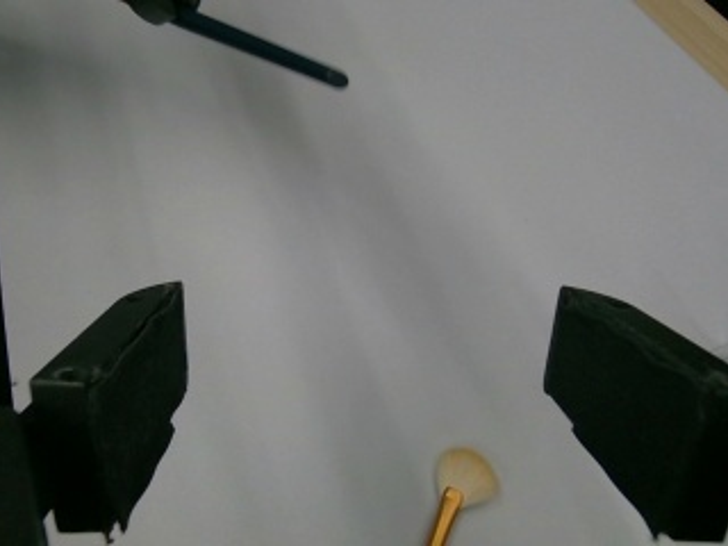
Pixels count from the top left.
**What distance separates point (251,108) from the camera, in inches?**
About 13.1 in.

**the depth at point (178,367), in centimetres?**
About 8.5 cm.

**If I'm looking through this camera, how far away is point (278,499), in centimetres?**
About 22.0 cm.

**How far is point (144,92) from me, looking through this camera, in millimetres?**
About 330 mm.

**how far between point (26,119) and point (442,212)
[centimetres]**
About 28.1 cm.

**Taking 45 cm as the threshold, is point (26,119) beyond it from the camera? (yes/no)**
No.

